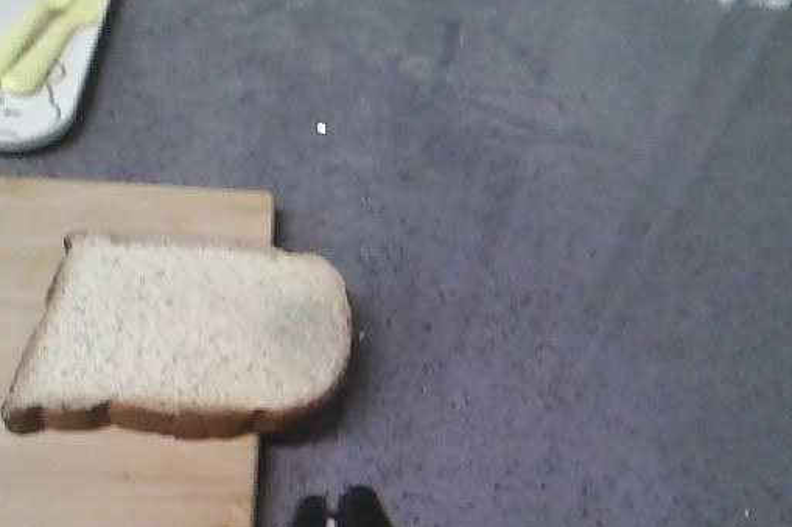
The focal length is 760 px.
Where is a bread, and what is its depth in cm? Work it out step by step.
Location: (190, 342)
Endpoints: (34, 332), (351, 341)
Size in pixels = sqrt((351 - 34)^2 + (341 - 332)^2) = 317 px
True size ≈ 13.7 cm
Depth = focal length * true size / size in pixels = 760 * 13.7 / 317 = 32.8 cm
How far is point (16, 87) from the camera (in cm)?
48.6
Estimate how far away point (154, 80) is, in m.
0.520
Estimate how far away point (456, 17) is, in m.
0.606
